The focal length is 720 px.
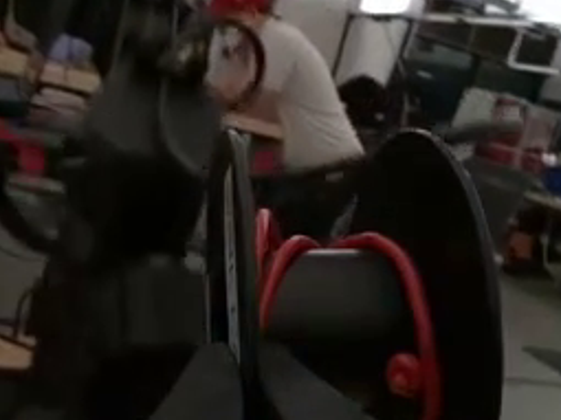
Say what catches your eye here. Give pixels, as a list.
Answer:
- small black spool (434, 326)

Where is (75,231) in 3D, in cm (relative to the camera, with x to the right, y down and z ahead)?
(-10.2, 1.1, 34.5)

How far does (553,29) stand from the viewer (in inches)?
233.40

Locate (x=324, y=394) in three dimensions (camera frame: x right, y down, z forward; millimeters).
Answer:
(5, 22, 85)

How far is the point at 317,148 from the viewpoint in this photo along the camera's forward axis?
9.393 ft

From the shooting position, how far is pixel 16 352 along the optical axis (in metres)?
0.754

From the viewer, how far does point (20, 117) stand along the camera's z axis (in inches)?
39.70

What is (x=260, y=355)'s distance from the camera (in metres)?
0.099

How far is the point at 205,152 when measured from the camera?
0.319 meters

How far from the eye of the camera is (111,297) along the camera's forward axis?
1.029ft

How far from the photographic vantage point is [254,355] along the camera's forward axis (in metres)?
0.098
